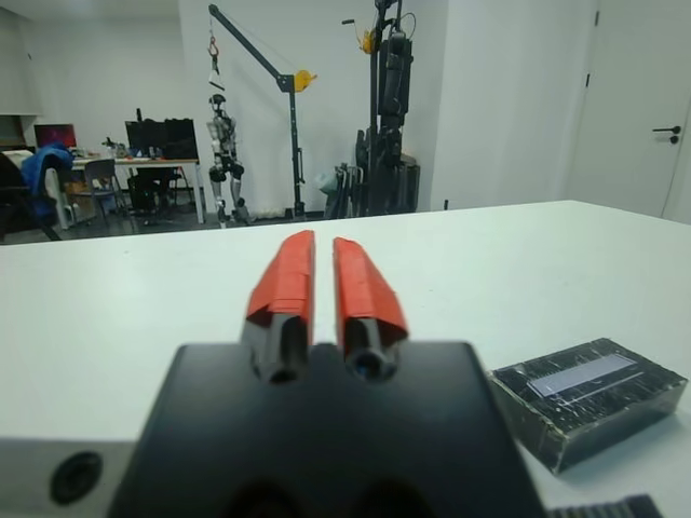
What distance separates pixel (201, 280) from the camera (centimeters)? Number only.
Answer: 41.5
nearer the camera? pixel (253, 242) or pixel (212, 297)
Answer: pixel (212, 297)
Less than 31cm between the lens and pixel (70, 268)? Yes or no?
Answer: no
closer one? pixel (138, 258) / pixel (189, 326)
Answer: pixel (189, 326)
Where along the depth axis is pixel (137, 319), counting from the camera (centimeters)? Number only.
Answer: 32.7
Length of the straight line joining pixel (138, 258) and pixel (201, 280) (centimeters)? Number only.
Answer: 13.6
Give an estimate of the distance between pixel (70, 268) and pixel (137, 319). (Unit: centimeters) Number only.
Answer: 20.6
